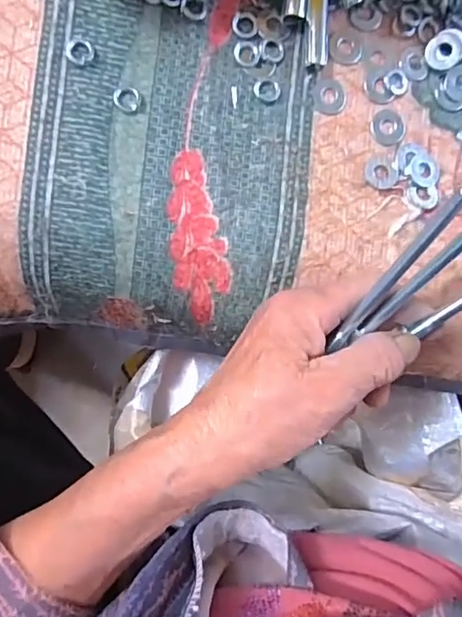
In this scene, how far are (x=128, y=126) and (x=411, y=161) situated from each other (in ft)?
0.495

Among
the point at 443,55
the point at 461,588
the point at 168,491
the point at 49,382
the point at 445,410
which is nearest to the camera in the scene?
the point at 168,491

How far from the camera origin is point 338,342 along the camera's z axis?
24.4 centimetres

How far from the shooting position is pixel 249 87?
0.881 ft

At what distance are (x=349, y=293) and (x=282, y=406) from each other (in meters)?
0.059

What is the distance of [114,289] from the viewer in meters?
0.269

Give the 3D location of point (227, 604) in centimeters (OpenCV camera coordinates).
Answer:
(-0.2, 15.7, 27.2)

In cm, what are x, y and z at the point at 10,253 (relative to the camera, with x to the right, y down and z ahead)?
(-11.0, -2.7, 25.0)

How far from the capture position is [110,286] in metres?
0.268

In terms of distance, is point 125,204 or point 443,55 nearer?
point 125,204

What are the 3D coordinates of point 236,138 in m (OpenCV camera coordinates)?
(0.003, -0.088, 0.266)

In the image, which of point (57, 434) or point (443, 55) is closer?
point (443, 55)

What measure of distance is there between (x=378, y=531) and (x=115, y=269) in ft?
0.971

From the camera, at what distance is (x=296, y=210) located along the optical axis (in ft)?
0.880

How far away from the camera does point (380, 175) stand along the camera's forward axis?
0.280 meters

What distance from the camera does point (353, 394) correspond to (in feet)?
0.740

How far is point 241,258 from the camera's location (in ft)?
0.871

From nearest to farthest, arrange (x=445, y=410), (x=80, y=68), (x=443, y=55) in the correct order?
(x=80, y=68)
(x=443, y=55)
(x=445, y=410)

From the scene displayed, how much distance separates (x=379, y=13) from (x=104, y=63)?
150 mm

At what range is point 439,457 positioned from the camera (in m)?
0.407

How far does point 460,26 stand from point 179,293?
20.6cm

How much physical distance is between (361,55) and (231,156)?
93 mm

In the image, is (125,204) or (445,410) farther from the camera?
(445,410)
